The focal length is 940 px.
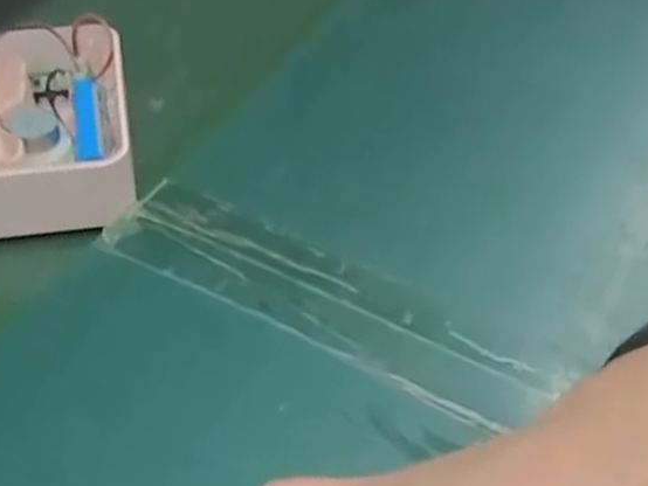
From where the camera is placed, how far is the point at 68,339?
0.407m

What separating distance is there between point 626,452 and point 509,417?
140 mm

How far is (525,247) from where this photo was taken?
1.482ft

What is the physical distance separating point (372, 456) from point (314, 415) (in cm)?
3.1

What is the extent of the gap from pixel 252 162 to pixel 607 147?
0.627ft

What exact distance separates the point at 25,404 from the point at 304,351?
119mm

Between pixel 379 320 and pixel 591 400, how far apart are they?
16.0 cm

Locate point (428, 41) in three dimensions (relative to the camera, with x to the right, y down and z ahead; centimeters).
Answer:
(6.4, -12.2, 58.4)

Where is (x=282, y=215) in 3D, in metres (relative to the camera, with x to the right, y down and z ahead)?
(-0.020, -0.013, 0.467)

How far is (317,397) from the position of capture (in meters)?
0.394

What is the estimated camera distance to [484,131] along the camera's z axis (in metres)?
0.521

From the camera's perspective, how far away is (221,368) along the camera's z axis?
0.400m

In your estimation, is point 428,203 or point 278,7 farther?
point 278,7

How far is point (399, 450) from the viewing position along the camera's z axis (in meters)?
0.378

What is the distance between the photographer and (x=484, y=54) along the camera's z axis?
0.574 m

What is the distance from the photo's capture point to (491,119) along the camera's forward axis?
1.742 ft

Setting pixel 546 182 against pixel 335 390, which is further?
pixel 546 182

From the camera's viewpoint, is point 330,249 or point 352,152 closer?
point 330,249

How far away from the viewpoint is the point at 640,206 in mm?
478

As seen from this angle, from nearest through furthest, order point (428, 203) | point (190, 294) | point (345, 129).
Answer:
point (190, 294)
point (428, 203)
point (345, 129)

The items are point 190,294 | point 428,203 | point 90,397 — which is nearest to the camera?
point 90,397

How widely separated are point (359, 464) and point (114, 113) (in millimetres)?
230

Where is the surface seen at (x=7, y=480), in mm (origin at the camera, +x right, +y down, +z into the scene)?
(-122, 92, 355)
